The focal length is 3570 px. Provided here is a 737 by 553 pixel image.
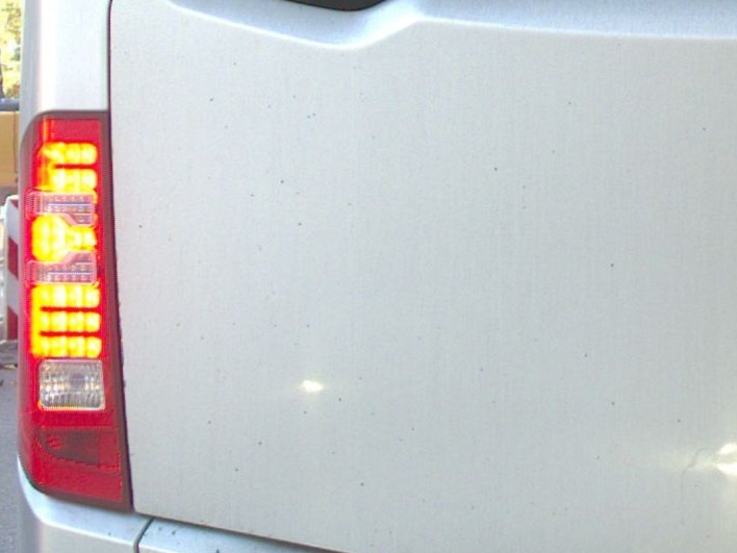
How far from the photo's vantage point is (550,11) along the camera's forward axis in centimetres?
608

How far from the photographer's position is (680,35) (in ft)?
19.8

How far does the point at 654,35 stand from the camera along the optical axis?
604cm

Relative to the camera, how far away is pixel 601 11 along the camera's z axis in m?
6.08

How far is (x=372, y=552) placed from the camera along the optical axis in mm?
6113
